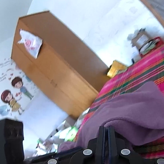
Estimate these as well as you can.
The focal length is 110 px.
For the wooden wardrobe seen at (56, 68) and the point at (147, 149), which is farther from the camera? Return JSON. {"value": "wooden wardrobe seen at (56, 68)"}
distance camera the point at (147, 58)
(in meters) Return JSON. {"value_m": 0.48}
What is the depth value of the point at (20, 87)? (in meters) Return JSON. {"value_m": 1.66}
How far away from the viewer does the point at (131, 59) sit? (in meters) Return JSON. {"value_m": 1.41}
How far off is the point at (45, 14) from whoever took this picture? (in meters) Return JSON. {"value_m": 1.47}
